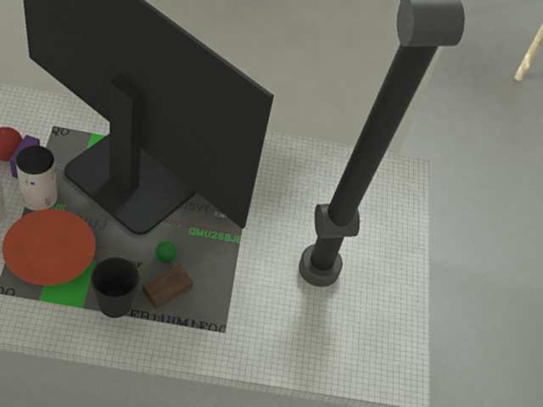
Range to the cup at (114, 284)?
(A) 14.56 metres (B) 1.57 metres (C) 6.93 metres (D) 3.29 metres
(B) 1.57 metres
How far is the can at (36, 177) from where the picture was taken?
(A) 1.57 metres (B) 0.85 metres (C) 2.90 metres
(A) 1.57 metres
Determine whether the spot at pixel (422, 51) is positioned at a distance of less than 2.1 metres from the camera.
(A) Yes (B) No
(A) Yes
Give me the range from the camera to the spot at pixel (53, 87).
(A) 1.13 metres (B) 2.22 metres (C) 0.57 metres
(B) 2.22 metres
